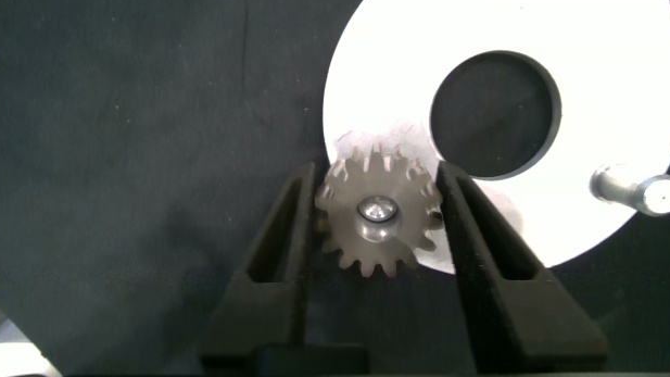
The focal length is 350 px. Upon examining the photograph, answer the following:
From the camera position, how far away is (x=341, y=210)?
111mm

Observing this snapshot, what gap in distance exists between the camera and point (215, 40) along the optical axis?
0.497ft

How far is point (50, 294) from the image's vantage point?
19.5 centimetres

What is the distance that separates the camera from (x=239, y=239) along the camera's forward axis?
17.1 centimetres

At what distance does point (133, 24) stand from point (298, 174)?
109 mm

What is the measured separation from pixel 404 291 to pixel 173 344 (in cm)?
12.9

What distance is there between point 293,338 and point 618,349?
0.17 meters

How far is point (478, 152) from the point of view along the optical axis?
0.14 metres

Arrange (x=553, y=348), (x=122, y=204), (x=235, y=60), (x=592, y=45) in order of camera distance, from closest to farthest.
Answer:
1. (x=553, y=348)
2. (x=592, y=45)
3. (x=235, y=60)
4. (x=122, y=204)

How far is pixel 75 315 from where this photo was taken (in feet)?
0.64

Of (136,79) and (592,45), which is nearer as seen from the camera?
(592,45)

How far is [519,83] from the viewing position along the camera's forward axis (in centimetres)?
13.8

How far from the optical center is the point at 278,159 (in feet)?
0.52

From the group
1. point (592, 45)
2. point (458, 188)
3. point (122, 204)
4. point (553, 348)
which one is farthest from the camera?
point (122, 204)

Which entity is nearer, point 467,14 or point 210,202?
point 467,14

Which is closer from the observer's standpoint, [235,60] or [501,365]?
[501,365]

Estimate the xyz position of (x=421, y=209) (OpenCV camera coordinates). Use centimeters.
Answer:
(2.7, 0.6, 10.9)

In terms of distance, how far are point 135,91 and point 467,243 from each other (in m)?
0.16

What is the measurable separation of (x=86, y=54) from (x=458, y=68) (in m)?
0.16

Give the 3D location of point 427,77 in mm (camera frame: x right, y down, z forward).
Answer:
(36, -43, 135)

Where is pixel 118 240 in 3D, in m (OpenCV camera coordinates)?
(-0.110, 0.027, 0.181)

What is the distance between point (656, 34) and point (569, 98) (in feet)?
0.11

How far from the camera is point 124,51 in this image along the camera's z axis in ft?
0.52
